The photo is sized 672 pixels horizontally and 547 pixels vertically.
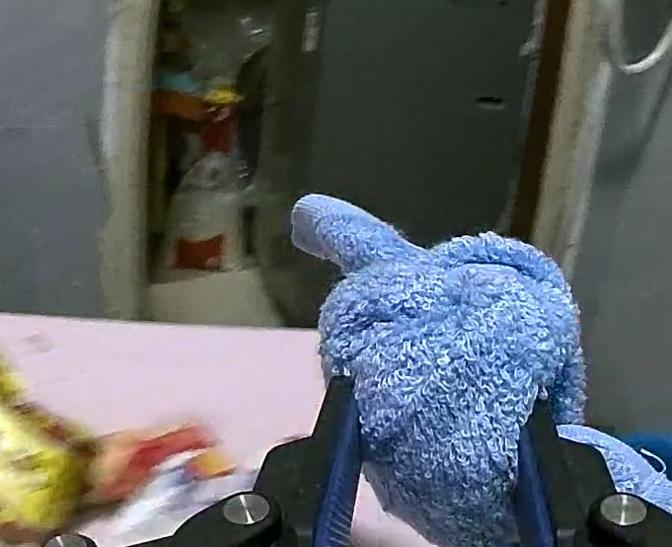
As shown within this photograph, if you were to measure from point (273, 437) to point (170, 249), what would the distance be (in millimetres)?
1512

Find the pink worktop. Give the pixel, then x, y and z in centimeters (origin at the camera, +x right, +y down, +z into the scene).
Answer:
(189, 364), at (-9.7, 6.0, 38.7)

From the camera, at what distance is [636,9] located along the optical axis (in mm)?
833

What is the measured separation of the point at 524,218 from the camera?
1067 millimetres

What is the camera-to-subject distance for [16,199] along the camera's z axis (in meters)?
0.75

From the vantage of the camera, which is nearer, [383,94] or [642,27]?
[642,27]

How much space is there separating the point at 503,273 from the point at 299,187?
121.0 centimetres

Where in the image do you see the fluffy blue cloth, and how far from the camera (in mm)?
[451, 364], 106 mm

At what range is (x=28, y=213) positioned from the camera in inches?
30.00

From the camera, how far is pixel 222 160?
172.5 cm

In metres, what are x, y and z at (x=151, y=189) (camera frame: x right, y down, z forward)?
(-0.524, -0.229, 1.641)

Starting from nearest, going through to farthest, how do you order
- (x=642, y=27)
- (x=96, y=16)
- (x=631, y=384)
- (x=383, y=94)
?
(x=96, y=16) → (x=642, y=27) → (x=631, y=384) → (x=383, y=94)

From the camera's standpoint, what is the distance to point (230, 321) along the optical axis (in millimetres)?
1508

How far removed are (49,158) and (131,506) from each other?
2.208ft

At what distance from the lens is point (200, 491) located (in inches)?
8.96

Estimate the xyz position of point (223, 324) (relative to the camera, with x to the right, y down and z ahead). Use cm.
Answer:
(-28.2, 12.7, 149.2)

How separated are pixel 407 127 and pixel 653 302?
0.62 metres

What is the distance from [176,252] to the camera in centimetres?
175.5

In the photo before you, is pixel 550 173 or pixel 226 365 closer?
pixel 226 365
